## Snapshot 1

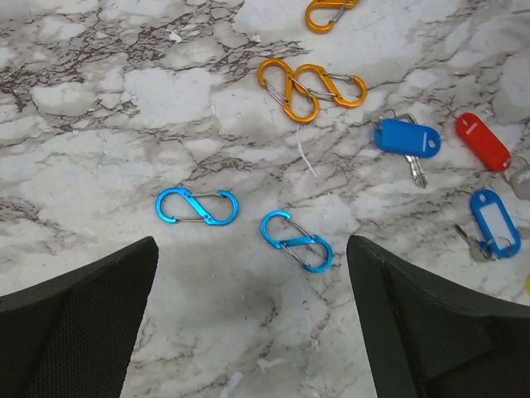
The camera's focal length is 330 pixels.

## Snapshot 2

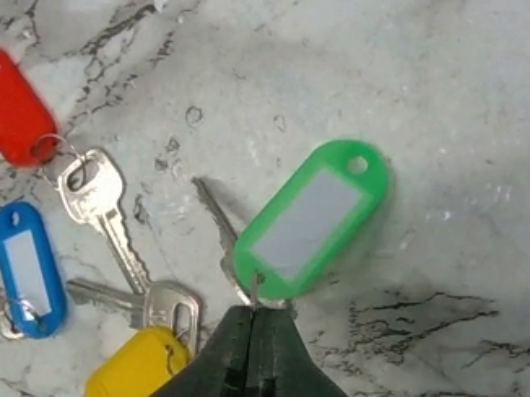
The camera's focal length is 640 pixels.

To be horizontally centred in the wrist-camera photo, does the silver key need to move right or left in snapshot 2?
right
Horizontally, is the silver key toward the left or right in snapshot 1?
right
